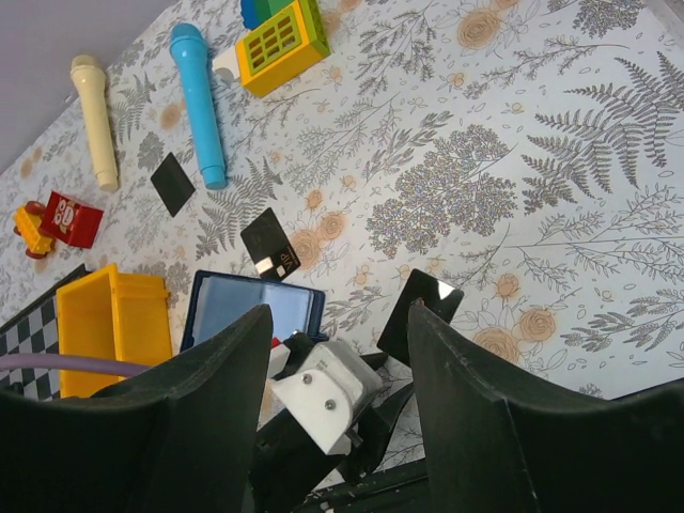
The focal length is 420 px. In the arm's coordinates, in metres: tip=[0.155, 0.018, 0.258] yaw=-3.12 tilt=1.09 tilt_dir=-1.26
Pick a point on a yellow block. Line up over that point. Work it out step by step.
Yellow block: at (305, 56)
Going straight down, the gripper lands at: (475, 322)
Offset right in the image ≈ -0.169 m
Offset up in the image ≈ 0.297 m
Image right, in the arm's axes = (cos(yaw), sin(yaw)) = (cos(-3.12), sin(-3.12)) = (-1.000, -0.022)
Image up, in the arm's axes = (-sin(yaw), cos(yaw)) = (0.022, -1.000)
Move = offset right * image right + offset up * image up = -0.169 * (-1.000, -0.022) + 0.297 * (0.022, -1.000) = (0.176, -0.293) m
Goal = tip + move = (0.155, 0.018) + (0.176, -0.293) = (0.331, -0.275) m
Length of the move = sqrt(0.176^2 + (-0.293)^2) = 0.342 m
Already lined up (within 0.02 m)? 0.342 >= 0.02, so no
